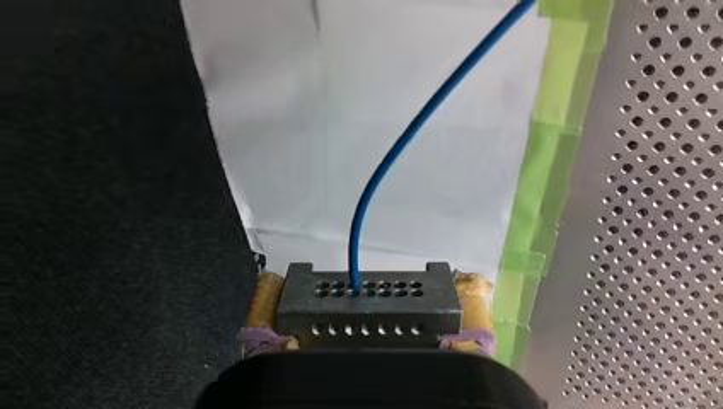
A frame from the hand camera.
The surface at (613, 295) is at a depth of 49 centimeters.
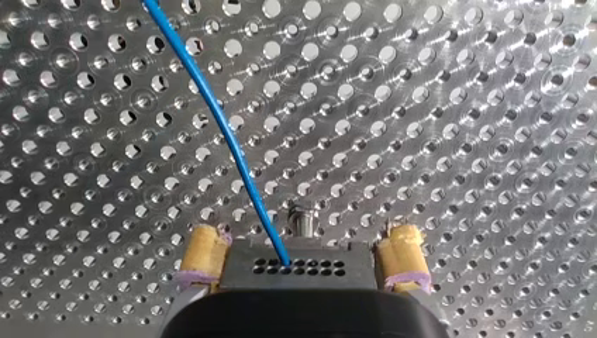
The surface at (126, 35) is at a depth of 22 centimeters.
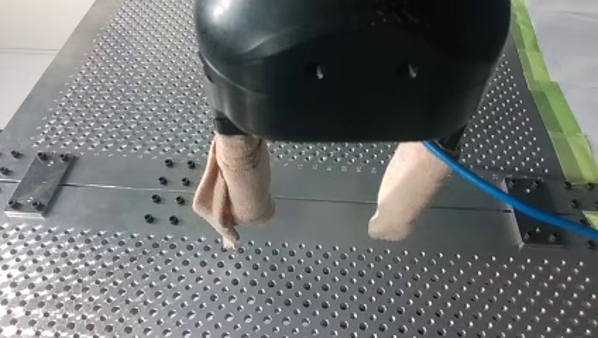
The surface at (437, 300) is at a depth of 46 centimeters.
